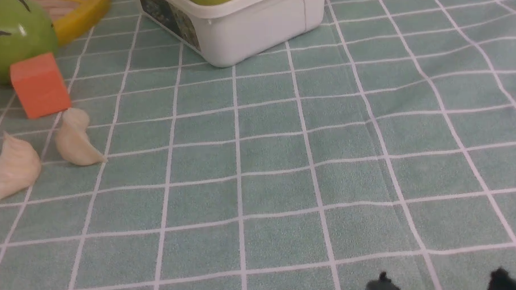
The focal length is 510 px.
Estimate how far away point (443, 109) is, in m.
0.355
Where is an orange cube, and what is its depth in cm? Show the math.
Location: (40, 85)
Endpoints: (28, 59), (50, 114)
Span in the image = √((50 - 28)² + (114 - 59)²) = 59 px
Real span ≈ 4.6 cm
Depth = focal length · real span / span in the image = 510 · 4.6 / 59 = 39.8 cm
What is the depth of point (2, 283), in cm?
29.3
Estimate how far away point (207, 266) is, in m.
0.282
